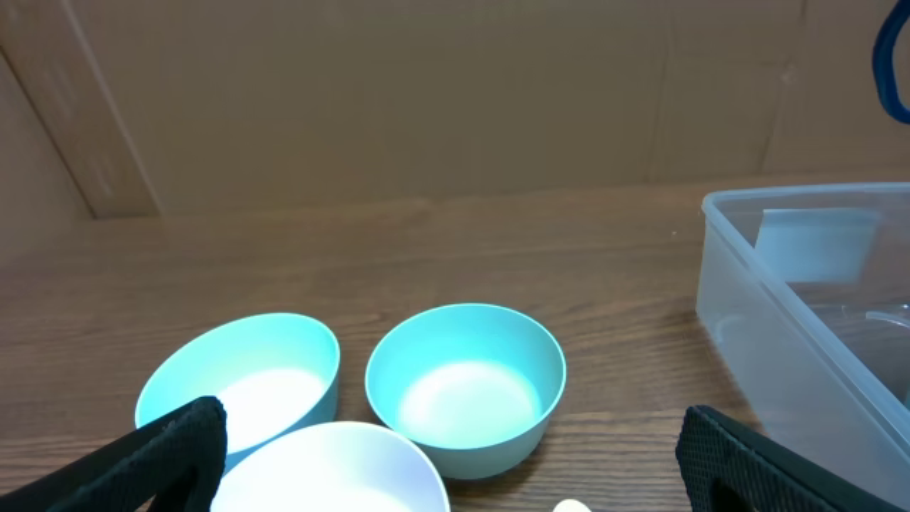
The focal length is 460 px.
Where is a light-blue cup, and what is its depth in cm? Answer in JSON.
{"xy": [465, 369], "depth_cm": 33.2}
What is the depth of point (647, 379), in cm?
31.8
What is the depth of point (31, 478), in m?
0.285
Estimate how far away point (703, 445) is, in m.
0.087
